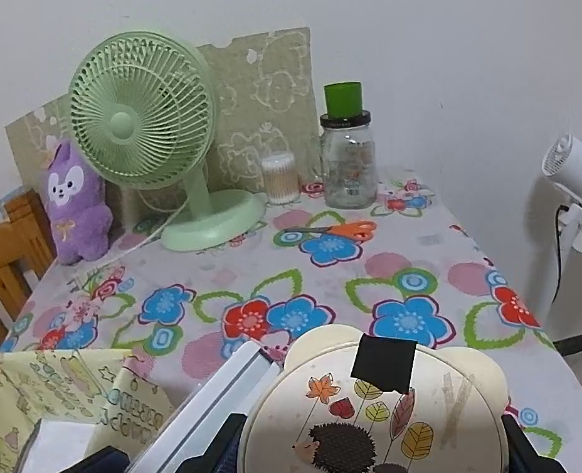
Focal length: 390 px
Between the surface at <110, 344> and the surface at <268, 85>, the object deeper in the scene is the surface at <268, 85>.
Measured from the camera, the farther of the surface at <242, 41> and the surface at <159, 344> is the surface at <242, 41>.
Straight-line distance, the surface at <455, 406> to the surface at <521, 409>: 9 inches.
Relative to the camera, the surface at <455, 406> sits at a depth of 3 inches.
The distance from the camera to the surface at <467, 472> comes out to 3 inches.
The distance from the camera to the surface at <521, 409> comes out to 9 inches.
